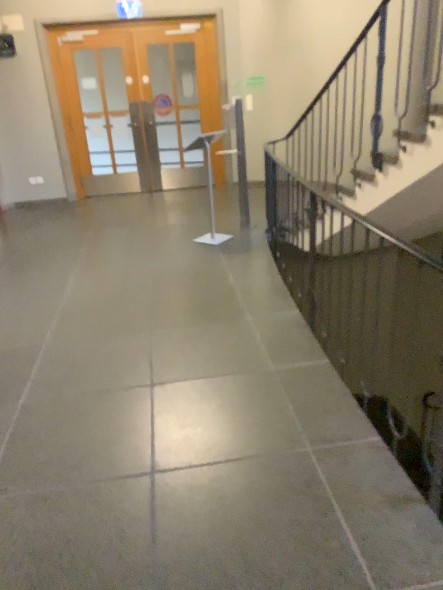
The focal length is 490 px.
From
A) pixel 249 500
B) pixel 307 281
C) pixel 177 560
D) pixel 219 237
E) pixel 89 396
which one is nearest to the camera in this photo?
pixel 177 560

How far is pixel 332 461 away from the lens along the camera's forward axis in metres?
2.04

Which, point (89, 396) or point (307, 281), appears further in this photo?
point (307, 281)

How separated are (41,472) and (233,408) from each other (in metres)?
0.91

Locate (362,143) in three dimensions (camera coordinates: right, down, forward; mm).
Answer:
(1078, -1109, 3707)

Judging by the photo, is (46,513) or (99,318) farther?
(99,318)

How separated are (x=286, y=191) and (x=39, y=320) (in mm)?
1980

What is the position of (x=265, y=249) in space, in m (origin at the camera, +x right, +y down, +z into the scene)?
(0.43, -0.38, 4.66)

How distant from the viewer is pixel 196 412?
2.40 m

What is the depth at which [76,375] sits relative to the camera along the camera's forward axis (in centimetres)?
278

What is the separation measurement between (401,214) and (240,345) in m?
1.66

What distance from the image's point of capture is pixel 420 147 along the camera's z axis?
119 inches

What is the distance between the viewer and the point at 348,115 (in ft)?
12.5

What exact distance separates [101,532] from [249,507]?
55 cm

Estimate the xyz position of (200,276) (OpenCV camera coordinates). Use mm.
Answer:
(-166, -100, 4086)

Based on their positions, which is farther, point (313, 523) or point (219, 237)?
point (219, 237)

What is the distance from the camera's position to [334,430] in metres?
2.21

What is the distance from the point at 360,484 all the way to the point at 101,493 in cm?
103

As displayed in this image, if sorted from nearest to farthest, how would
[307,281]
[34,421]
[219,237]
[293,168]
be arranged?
[34,421]
[307,281]
[293,168]
[219,237]

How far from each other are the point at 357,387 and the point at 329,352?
0.38 m

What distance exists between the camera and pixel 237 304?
3537 millimetres

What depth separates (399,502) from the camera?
1.82 meters

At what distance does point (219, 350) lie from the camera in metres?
2.94
